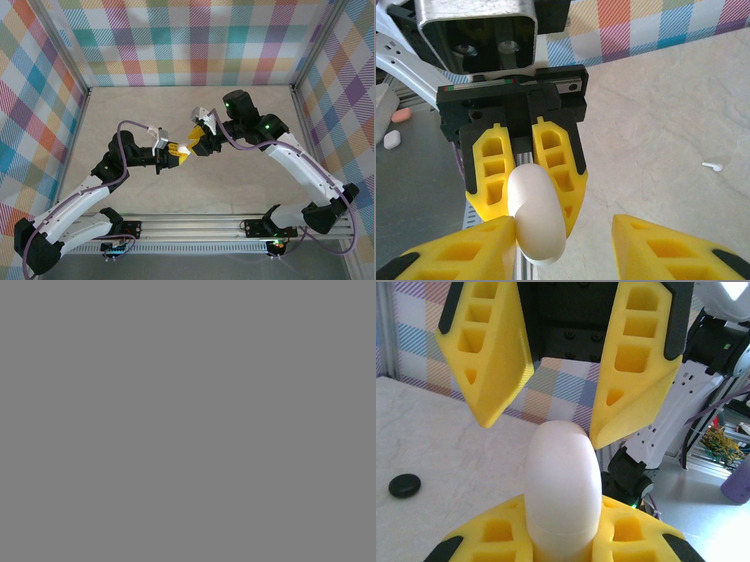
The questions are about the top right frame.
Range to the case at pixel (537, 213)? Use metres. About 0.089 metres.
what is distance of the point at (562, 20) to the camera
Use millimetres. About 104 millimetres.
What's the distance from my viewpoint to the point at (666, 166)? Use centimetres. About 45.2 centimetres.
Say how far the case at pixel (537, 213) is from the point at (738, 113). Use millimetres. About 560 millimetres.
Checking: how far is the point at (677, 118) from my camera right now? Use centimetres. About 50.9 centimetres.
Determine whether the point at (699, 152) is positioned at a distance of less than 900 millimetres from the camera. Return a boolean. True
